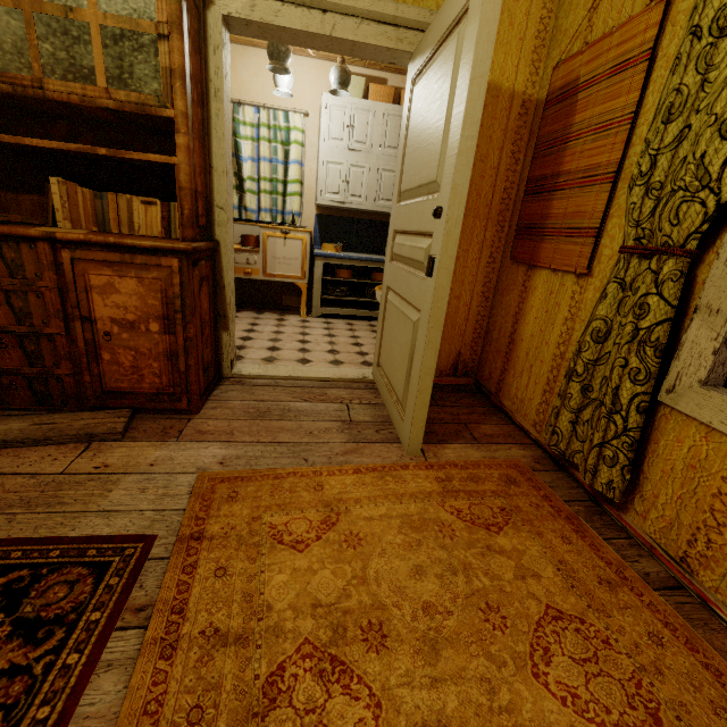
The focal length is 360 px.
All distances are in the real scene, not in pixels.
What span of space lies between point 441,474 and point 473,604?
676mm

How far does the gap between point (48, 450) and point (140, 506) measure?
663 mm

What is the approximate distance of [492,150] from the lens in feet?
7.95

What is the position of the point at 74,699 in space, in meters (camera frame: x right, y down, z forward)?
(-0.68, 0.79, 0.85)

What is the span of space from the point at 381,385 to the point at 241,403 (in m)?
0.95

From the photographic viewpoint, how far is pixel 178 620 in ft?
3.40

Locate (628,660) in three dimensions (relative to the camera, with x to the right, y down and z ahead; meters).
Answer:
(0.77, 0.87, 1.06)

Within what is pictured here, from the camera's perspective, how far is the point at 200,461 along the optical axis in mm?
1734

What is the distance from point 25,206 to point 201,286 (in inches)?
42.7

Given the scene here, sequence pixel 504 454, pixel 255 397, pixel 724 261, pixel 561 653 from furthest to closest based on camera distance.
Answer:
pixel 255 397 > pixel 504 454 > pixel 724 261 > pixel 561 653

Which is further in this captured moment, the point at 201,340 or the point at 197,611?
the point at 201,340

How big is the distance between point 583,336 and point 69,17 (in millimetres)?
2685

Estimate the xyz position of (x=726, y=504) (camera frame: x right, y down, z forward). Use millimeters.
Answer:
(1225, 477, 1227)

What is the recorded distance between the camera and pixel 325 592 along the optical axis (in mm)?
1162

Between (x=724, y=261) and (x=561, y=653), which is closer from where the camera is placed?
(x=561, y=653)

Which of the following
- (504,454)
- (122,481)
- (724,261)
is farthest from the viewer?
(504,454)

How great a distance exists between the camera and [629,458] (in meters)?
1.49

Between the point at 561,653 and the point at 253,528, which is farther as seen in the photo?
the point at 253,528

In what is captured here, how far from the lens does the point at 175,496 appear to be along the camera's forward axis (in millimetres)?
1505

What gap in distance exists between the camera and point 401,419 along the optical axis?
204cm

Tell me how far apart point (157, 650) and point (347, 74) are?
409 cm

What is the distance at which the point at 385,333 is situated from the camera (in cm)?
252

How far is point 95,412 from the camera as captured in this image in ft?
6.43
